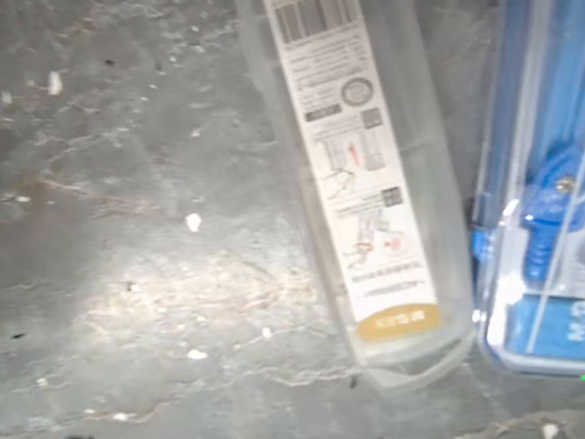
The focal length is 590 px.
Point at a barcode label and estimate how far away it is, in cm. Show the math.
Pixel: (326, 10)
Edges: (278, 25), (353, 1)
Apparent span = sqrt((353 - 278)^2 + (25 - 1)^2) = 79 px
Actual span ≈ 2.3 cm
Depth = focal length * actual span / apparent span = 590 * 2.3 / 79 = 17.2 cm
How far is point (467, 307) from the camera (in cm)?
17.9
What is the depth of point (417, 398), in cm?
20.3
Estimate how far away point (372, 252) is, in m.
0.173
